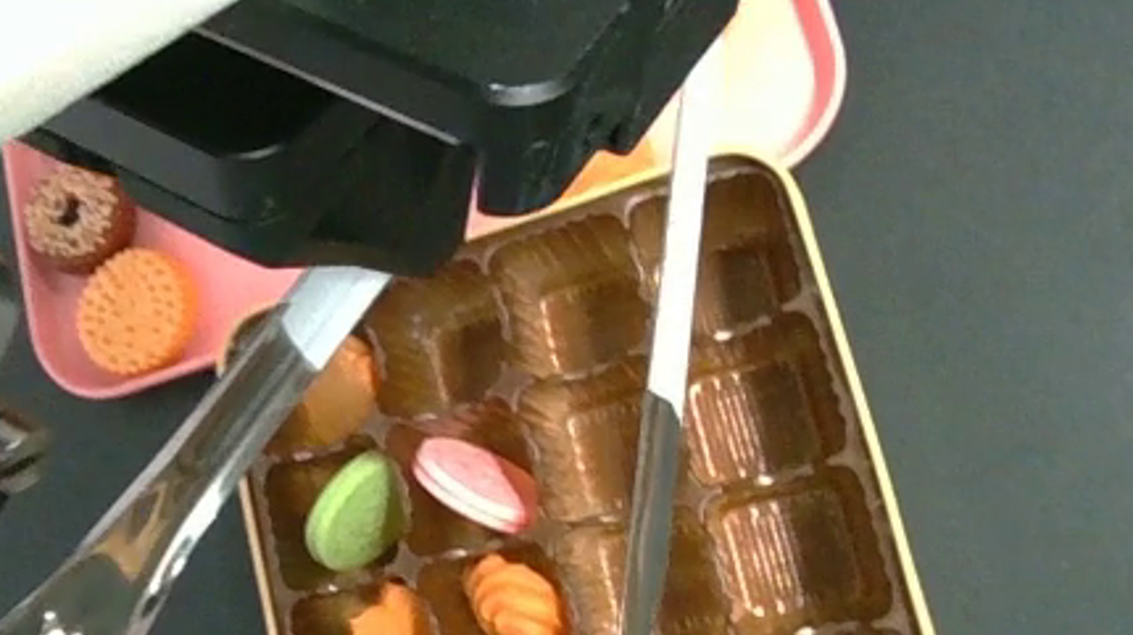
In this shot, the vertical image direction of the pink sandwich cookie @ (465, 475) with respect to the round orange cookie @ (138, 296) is down.
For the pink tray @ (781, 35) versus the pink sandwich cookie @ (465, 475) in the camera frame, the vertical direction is up.
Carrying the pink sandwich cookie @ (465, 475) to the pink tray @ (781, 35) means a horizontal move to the right in the frame.
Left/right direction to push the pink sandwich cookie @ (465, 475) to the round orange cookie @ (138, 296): left.
